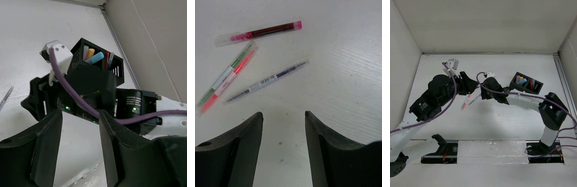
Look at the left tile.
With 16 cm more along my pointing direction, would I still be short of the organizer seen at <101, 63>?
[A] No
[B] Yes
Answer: B
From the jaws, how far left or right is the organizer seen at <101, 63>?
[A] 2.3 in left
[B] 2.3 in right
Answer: B
